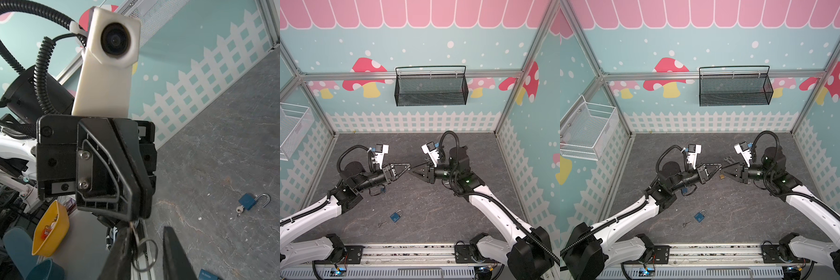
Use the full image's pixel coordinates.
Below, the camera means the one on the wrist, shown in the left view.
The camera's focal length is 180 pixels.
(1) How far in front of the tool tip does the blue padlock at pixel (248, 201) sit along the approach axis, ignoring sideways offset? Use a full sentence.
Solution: For the fingertips to be even with the blue padlock at pixel (248, 201), the arm must advance 8.3 inches.
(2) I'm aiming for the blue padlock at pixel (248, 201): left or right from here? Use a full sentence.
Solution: The side of the gripper that the blue padlock at pixel (248, 201) is on is the right.
